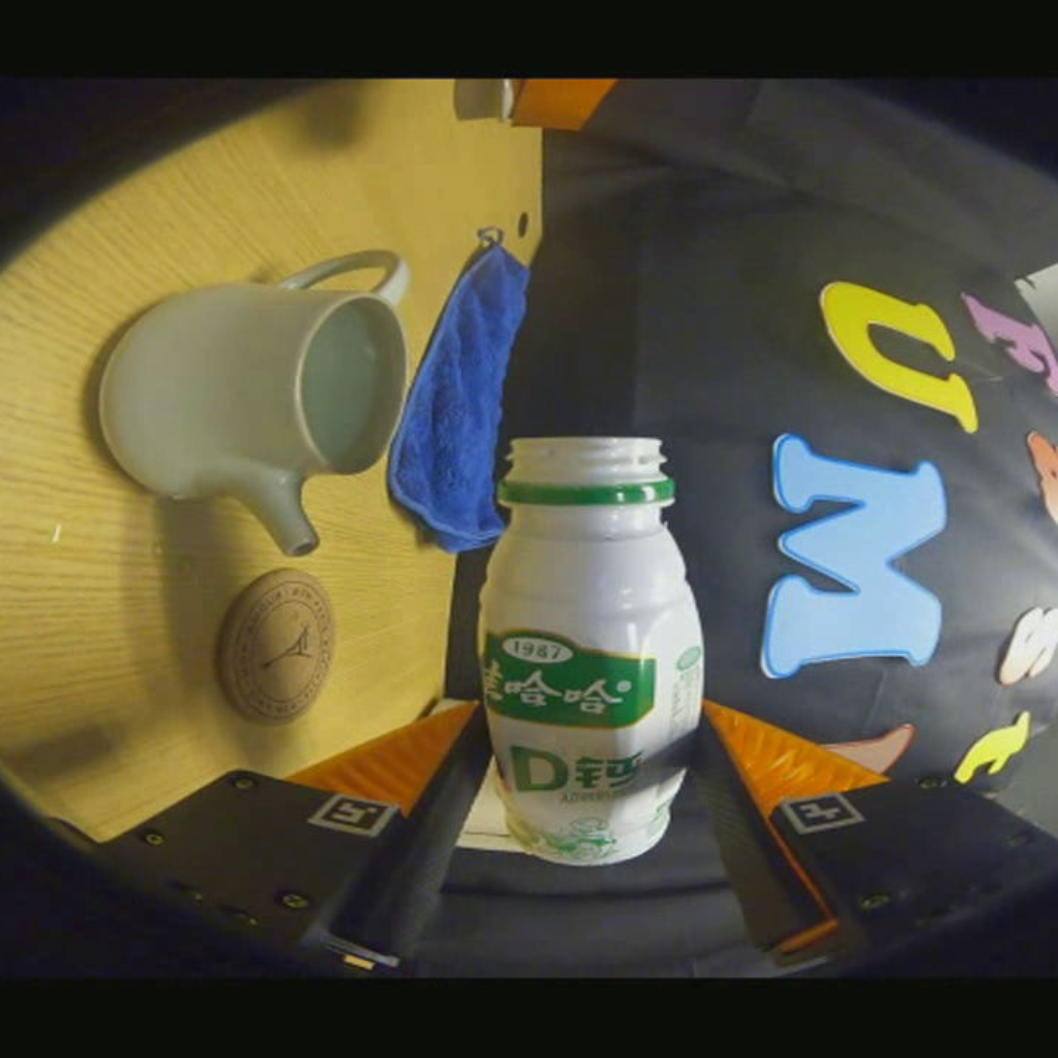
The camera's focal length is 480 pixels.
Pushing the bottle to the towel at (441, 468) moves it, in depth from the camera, farther
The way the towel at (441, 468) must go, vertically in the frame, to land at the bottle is down.
